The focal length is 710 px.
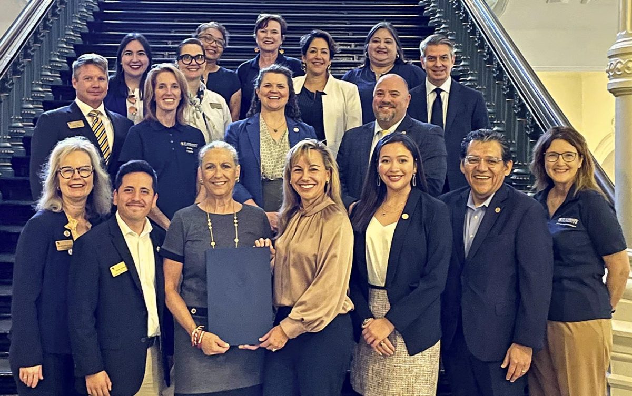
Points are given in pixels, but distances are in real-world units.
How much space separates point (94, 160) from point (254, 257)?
82cm

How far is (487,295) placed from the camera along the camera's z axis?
3010mm

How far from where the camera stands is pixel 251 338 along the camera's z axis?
291 cm

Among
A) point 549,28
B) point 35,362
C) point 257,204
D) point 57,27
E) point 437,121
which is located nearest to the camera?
point 35,362

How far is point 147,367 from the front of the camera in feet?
9.86

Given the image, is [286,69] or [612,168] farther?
[612,168]

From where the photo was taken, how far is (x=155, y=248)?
3064 mm

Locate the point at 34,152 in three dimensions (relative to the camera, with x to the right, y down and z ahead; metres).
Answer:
(-1.46, -0.24, 3.72)

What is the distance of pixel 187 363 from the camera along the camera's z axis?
115 inches

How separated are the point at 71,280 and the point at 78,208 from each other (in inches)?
13.2

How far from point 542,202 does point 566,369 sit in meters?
0.76

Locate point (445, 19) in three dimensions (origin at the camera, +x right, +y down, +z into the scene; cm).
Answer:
(122, -168, 673)

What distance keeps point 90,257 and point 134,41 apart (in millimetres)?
1879

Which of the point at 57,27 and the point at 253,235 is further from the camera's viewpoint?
the point at 57,27

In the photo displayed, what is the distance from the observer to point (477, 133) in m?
3.20

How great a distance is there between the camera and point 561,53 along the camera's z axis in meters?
10.0

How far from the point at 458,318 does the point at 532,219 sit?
541 millimetres

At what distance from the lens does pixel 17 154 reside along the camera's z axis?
496cm

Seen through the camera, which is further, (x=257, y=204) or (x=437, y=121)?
(x=437, y=121)

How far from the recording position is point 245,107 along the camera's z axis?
4789mm

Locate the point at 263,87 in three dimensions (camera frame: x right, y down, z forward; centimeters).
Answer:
(-27, -56, 363)

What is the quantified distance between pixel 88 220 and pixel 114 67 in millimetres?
3363

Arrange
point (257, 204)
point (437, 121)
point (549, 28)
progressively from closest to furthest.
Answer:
point (257, 204)
point (437, 121)
point (549, 28)
